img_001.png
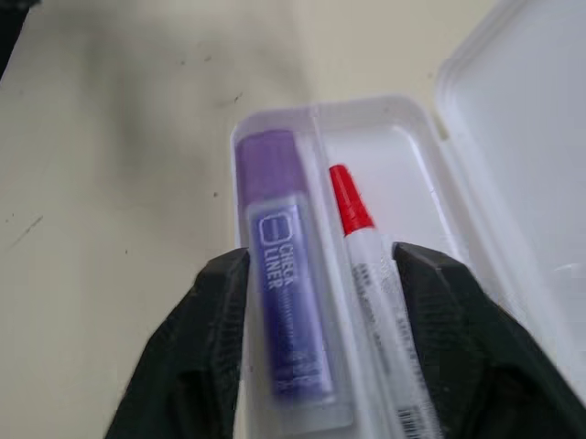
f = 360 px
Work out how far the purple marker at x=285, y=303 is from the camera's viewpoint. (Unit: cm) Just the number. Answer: 12.3
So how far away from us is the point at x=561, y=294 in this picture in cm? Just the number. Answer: 11.6
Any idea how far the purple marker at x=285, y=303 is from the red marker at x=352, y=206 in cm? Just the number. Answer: 5.0
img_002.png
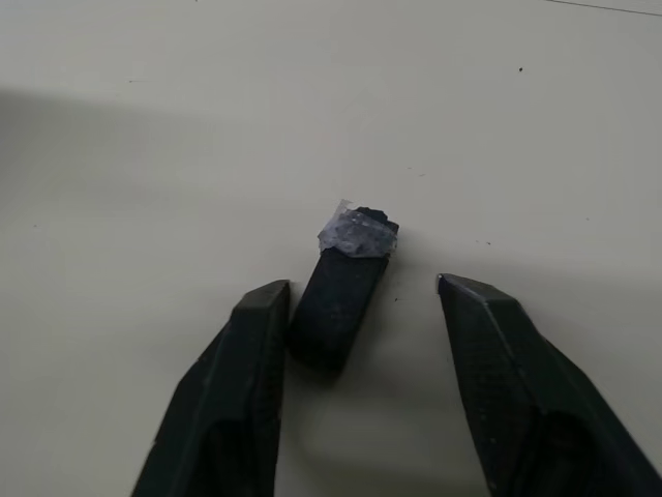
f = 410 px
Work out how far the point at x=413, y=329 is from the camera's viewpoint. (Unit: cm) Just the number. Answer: 9.9
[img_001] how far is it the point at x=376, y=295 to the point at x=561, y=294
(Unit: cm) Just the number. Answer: 5.9
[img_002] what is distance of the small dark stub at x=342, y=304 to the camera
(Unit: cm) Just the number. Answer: 9.1
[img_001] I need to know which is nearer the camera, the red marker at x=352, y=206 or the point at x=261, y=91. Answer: red marker at x=352, y=206
